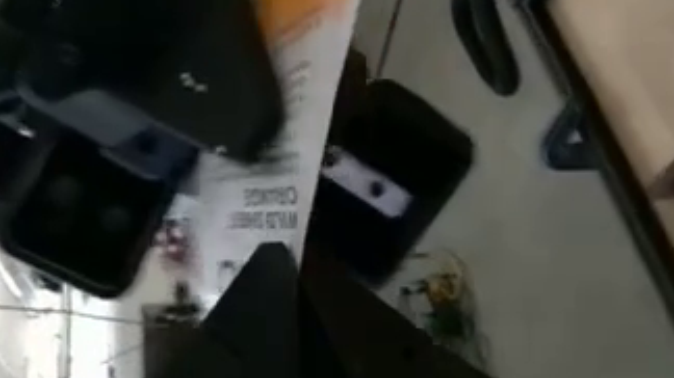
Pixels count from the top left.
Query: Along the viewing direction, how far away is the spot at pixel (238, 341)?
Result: Roughly 72 mm.
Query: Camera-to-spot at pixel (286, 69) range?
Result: Roughly 122 mm.
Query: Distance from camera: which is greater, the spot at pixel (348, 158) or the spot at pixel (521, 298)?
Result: The spot at pixel (521, 298).
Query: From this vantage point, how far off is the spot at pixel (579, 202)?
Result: Roughly 2244 mm.
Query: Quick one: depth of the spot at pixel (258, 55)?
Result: Roughly 128 mm.
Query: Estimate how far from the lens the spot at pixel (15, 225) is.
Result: Roughly 189 mm.
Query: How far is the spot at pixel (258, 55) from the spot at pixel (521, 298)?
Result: Roughly 2696 mm.
